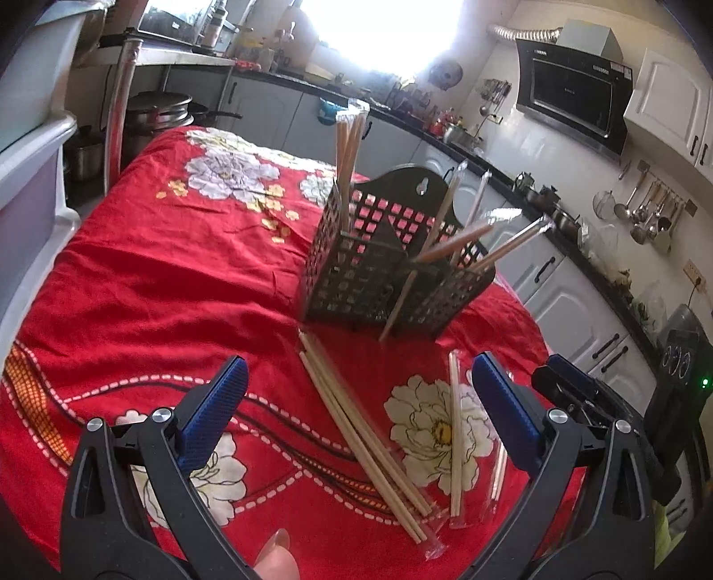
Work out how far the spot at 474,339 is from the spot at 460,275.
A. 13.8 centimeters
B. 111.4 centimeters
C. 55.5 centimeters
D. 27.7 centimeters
A. 13.8 centimeters
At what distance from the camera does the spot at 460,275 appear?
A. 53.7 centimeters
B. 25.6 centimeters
B. 25.6 centimeters
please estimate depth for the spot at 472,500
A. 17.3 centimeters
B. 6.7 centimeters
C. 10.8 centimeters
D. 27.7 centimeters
A. 17.3 centimeters
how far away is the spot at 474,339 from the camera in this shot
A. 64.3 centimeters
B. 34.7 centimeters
B. 34.7 centimeters
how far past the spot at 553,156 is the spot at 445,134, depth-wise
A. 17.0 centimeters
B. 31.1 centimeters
B. 31.1 centimeters
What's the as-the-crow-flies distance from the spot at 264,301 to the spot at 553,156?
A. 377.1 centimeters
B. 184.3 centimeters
B. 184.3 centimeters
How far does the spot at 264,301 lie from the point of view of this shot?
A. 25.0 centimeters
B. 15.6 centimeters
A. 25.0 centimeters
